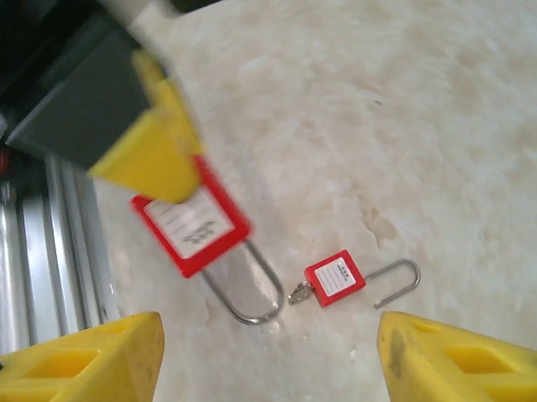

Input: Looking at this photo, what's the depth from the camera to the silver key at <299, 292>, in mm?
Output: That's 320 millimetres.
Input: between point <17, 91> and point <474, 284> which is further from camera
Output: I think point <474, 284>.
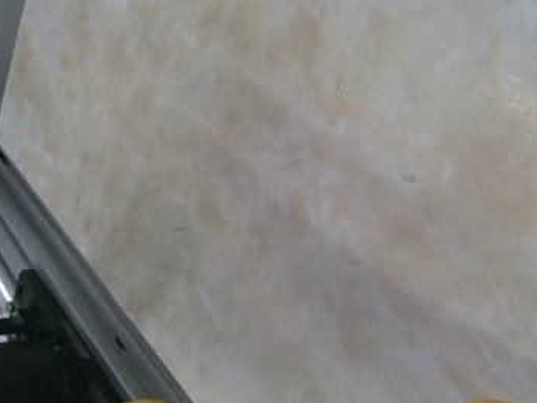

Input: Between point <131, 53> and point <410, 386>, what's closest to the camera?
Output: Point <410, 386>.
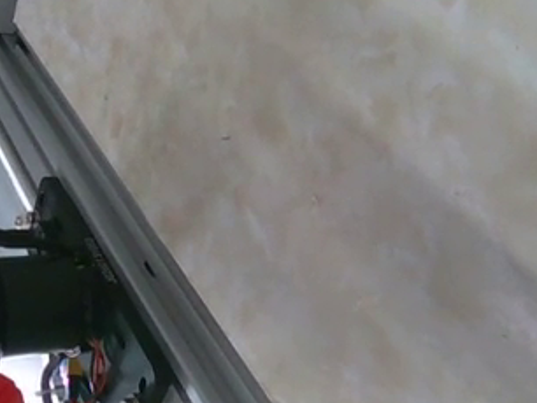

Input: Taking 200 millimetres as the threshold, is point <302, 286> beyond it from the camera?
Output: yes
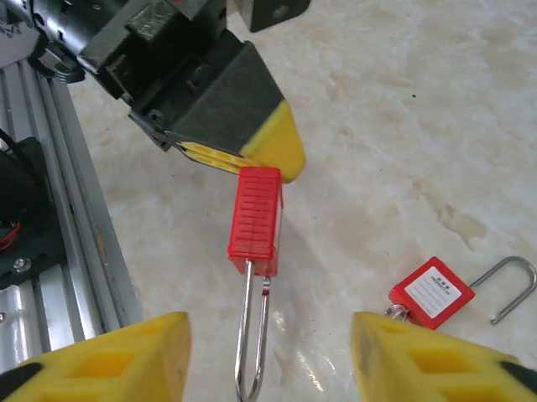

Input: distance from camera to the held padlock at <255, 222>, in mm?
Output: Approximately 144 millimetres.
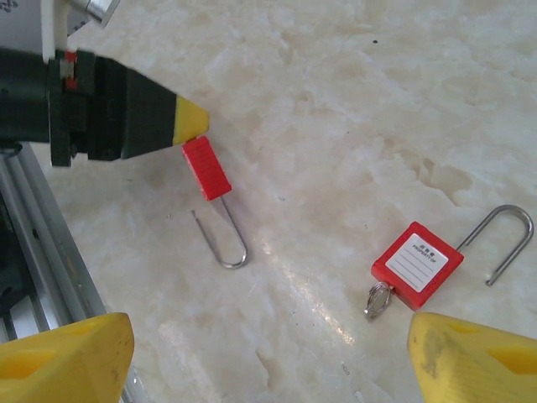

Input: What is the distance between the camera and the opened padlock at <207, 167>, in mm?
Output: About 241 millimetres.
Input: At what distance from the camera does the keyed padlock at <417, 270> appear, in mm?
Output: Close to 212 millimetres.
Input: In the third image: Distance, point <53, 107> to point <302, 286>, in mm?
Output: Somewhere around 299 millimetres.
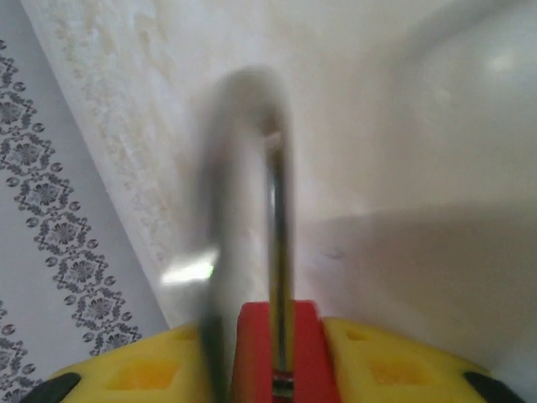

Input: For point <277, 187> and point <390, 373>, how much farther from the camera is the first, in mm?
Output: Point <277, 187> sits 27 millimetres further back.
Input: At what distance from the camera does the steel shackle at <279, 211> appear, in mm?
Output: 103 millimetres.
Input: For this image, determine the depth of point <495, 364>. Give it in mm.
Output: The depth is 62 millimetres.
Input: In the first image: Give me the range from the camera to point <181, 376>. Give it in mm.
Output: I'd estimate 296 millimetres.
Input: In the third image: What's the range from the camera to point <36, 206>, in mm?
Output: Looks like 498 millimetres.
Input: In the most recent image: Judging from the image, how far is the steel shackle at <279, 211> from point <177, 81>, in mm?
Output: About 62 millimetres apart.
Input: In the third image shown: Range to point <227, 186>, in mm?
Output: About 328 millimetres.
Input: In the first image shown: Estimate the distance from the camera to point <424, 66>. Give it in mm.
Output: About 429 millimetres.
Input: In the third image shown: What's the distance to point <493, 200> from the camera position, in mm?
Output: Looks like 218 millimetres.
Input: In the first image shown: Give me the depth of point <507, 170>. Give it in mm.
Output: 365 millimetres.
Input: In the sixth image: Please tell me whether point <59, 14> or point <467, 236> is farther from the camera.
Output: Point <59, 14> is further.
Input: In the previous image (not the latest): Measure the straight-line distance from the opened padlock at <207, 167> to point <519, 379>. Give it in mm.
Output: roughly 211 millimetres
